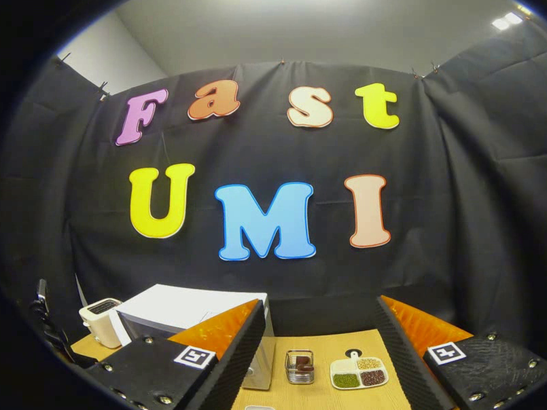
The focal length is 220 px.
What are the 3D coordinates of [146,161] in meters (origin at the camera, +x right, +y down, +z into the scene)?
(-0.546, -0.205, 0.789)

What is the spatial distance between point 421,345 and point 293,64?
112.8 cm

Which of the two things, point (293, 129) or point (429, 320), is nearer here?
point (429, 320)

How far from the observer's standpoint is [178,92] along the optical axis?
32.22 inches

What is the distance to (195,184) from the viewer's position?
776 mm

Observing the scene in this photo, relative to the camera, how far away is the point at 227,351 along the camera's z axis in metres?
0.079

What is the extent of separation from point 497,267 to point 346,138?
807mm

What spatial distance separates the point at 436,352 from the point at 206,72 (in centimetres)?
118.1

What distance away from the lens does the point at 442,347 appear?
0.167ft

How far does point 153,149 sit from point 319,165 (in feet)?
2.261

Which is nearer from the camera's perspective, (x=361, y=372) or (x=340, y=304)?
(x=361, y=372)

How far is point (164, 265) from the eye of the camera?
2.470 feet

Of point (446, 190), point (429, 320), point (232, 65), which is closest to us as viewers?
point (429, 320)

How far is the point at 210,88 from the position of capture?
811 millimetres

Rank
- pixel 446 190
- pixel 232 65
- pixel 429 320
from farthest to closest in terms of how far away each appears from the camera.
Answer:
pixel 232 65
pixel 446 190
pixel 429 320

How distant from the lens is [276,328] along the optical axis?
2.286 feet

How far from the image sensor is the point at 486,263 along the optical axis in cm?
45.6

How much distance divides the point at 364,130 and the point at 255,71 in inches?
23.06

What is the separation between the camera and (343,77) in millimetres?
807

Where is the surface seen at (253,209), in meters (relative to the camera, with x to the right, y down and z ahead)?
(-0.069, 0.017, 0.758)

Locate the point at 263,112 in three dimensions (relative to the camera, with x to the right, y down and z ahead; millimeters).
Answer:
(-53, -413, 794)

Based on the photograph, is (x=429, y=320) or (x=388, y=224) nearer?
(x=429, y=320)

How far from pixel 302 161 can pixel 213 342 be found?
0.739 metres
